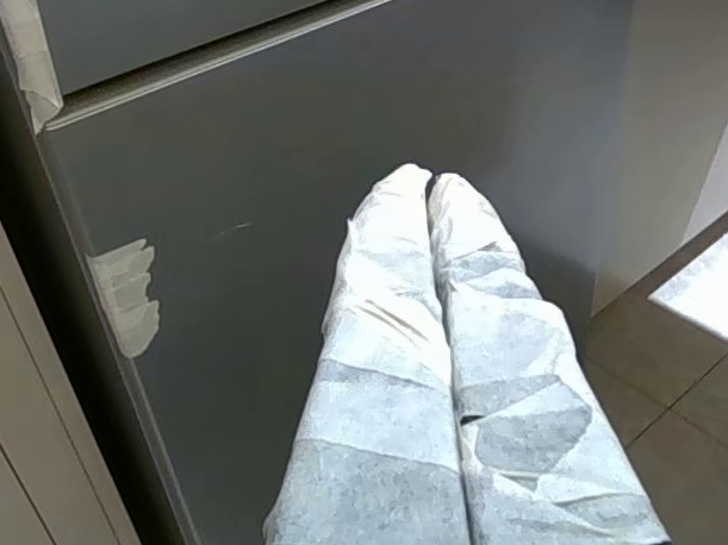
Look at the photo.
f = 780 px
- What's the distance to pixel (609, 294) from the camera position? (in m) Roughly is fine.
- 1.32 m
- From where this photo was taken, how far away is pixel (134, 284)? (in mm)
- 548 mm
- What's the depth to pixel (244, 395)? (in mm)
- 680 mm
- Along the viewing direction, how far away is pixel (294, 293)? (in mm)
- 662 mm
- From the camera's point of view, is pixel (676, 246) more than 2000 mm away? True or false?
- false
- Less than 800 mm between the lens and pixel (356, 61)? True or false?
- true
